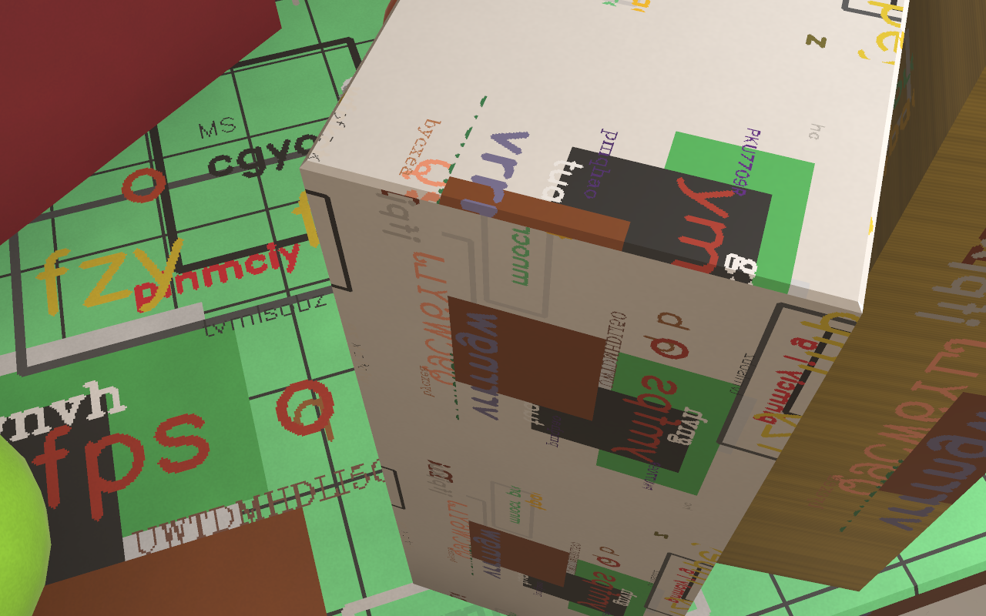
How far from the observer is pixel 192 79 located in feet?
1.15

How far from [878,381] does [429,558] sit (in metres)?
0.12

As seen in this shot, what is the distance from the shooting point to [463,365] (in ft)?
0.47

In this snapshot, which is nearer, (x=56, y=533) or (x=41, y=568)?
(x=41, y=568)

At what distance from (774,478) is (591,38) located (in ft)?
0.39

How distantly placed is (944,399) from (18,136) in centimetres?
27.5

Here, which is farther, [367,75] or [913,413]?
[913,413]

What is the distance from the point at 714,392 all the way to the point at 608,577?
0.286ft

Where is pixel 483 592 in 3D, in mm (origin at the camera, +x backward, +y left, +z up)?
(-239, 2, -72)

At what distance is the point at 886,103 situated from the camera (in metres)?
0.12

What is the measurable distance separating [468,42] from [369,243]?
0.096 feet

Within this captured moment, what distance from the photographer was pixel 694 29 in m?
0.12

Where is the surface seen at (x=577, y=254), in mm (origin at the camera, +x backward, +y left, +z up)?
(-110, -10, 6)

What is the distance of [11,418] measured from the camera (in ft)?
0.93

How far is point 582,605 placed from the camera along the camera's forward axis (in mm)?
221

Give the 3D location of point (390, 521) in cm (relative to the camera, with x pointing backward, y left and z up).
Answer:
(-26.5, 2.8, -5.9)

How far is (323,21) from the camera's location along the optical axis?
37.7 centimetres

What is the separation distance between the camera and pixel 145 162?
1.108 feet

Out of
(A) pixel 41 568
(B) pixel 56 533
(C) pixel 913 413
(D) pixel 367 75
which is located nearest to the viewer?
(D) pixel 367 75

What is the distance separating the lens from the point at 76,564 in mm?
259

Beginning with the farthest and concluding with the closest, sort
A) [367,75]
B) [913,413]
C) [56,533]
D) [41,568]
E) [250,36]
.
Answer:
[250,36] → [56,533] → [41,568] → [913,413] → [367,75]

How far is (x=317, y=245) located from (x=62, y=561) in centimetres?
12.2
